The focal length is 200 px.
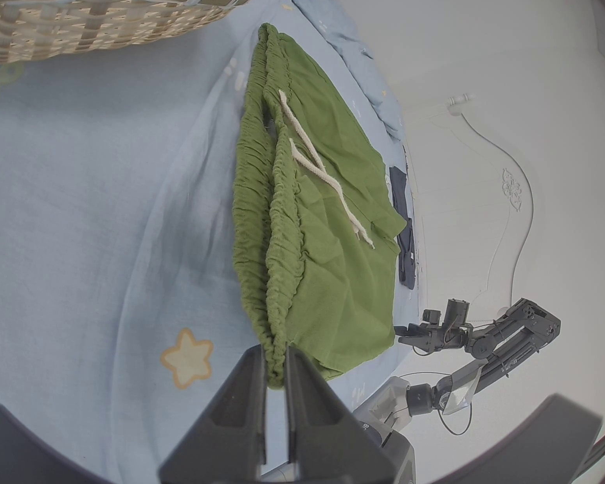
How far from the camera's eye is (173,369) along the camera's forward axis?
93 mm

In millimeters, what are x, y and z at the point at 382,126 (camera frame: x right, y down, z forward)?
(351, -485, 774)

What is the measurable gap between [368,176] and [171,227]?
0.876 ft

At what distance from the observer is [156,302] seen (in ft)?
0.30

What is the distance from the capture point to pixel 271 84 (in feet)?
0.53

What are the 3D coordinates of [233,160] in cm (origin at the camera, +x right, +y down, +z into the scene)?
(-5.3, -6.5, 14.7)

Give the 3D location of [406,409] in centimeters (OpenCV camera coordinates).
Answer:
(28.4, 42.5, 40.7)

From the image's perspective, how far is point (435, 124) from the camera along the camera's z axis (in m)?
1.07

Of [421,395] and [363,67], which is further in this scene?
[363,67]

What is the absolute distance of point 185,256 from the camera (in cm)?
11.1

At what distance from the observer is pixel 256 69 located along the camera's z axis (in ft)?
0.55

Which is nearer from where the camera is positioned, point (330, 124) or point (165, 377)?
point (165, 377)

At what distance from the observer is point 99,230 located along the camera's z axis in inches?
2.82

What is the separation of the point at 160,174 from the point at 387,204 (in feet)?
1.14

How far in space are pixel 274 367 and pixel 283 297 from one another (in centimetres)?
3.4

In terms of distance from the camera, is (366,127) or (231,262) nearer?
(231,262)

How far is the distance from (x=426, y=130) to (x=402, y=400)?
139.8cm

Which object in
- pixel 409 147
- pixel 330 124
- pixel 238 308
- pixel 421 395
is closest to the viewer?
pixel 238 308

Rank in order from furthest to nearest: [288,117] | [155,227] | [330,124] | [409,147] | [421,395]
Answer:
[409,147], [421,395], [330,124], [288,117], [155,227]

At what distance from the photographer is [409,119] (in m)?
1.20

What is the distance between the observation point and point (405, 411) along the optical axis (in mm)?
404

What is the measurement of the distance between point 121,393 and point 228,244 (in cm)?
11.5

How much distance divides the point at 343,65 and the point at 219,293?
705 millimetres
